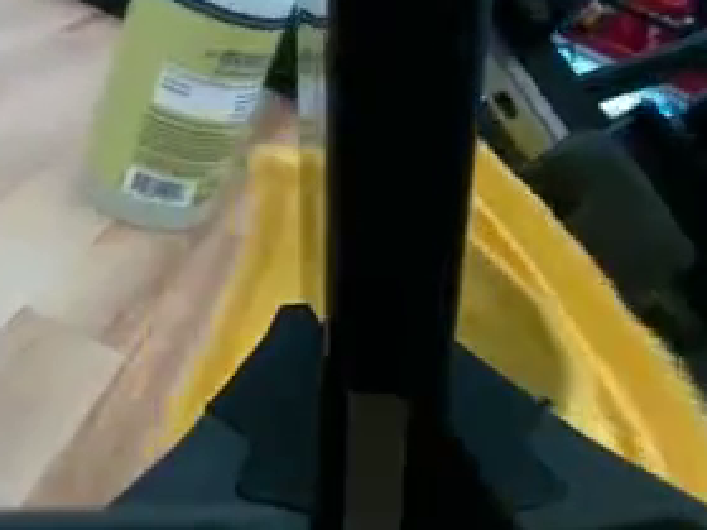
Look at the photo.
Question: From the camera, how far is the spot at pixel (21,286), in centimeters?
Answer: 32.0

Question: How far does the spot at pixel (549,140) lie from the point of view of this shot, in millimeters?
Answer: 176

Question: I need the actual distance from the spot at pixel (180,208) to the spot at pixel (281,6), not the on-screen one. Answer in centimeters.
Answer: 10.7

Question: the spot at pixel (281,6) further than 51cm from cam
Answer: no

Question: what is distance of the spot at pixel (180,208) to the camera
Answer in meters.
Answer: 0.384

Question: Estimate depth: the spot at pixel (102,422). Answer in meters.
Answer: 0.284

